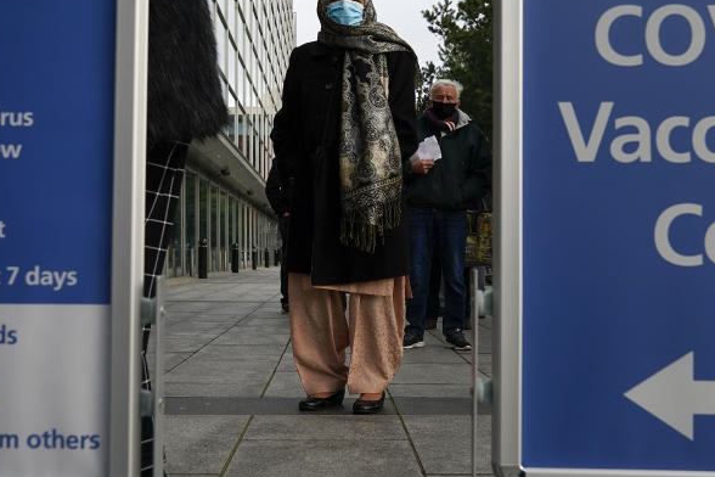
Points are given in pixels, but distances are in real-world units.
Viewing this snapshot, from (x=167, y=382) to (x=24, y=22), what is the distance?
4169 millimetres

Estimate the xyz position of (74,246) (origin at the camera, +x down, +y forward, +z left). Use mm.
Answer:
(12, 1543, 436)

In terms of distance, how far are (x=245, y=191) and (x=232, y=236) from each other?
10.9ft

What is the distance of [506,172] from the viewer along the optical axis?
1514 millimetres

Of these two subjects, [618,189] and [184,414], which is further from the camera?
[184,414]

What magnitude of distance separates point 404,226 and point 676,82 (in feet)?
9.61

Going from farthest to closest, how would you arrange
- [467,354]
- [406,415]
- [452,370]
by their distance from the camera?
1. [467,354]
2. [452,370]
3. [406,415]

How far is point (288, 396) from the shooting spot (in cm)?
508

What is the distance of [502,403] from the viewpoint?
152 centimetres

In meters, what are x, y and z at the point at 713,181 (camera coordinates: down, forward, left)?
(-0.09, 1.53, -0.54)

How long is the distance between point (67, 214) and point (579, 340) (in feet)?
2.66

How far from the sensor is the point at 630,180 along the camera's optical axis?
1537 millimetres

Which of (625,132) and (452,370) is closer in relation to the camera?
(625,132)

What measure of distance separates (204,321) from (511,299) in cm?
928

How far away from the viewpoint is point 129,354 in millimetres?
1520

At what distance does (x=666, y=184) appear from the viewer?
1534 mm

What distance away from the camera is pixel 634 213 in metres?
1.53

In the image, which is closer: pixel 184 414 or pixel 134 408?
pixel 134 408

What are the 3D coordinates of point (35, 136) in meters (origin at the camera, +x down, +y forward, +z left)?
(-0.16, 1.55, 0.50)

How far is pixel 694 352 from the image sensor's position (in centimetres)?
152

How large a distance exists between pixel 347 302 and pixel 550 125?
12.9 ft

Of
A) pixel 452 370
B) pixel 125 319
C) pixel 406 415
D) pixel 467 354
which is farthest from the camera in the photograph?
pixel 467 354

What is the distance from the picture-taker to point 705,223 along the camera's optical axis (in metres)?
1.53
